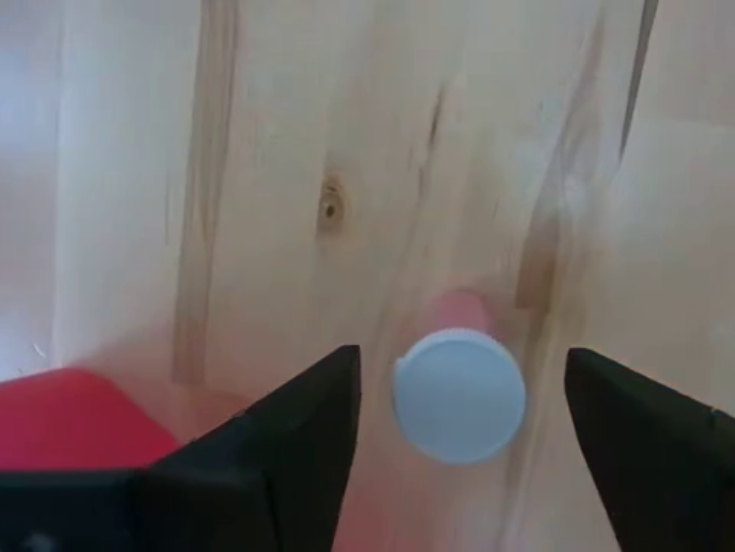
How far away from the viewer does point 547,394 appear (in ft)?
0.498

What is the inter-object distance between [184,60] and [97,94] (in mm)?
31

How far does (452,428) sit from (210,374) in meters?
0.104

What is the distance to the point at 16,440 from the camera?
14.0cm

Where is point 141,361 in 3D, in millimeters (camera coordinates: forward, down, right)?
(177, 29, -76)

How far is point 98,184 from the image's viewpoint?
170 mm

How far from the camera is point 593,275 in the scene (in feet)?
0.470

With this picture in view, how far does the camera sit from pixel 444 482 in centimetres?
16.3

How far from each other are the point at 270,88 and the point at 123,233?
68 millimetres

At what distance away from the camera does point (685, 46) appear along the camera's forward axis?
0.422ft

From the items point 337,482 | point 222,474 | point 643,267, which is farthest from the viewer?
point 643,267

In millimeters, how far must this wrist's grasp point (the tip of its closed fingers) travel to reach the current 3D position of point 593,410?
29

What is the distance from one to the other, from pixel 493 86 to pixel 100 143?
12.5 centimetres

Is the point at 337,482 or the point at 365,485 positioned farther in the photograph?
the point at 365,485

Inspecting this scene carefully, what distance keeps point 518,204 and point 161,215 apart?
113 millimetres

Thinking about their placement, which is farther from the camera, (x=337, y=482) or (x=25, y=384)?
(x=25, y=384)

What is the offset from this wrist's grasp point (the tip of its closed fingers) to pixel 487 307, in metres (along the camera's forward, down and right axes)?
(0.044, -0.010, 0.016)

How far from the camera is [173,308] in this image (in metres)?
0.172

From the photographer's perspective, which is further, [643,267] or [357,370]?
[643,267]

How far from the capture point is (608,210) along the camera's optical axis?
140mm

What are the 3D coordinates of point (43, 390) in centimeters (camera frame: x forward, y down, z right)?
(16.1, 3.5, -9.8)

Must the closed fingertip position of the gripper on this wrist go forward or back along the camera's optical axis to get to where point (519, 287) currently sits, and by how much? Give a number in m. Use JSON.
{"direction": "forward", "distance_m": 0.041}

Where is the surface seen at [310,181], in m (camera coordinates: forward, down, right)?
(0.156, -0.029, -0.017)

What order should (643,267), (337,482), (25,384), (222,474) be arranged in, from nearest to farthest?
1. (222,474)
2. (337,482)
3. (643,267)
4. (25,384)

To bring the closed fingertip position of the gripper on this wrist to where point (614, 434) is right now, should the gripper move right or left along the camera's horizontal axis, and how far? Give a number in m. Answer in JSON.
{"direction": "right", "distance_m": 0.020}

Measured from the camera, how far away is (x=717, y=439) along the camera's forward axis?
0.198 feet

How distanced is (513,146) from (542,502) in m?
0.115
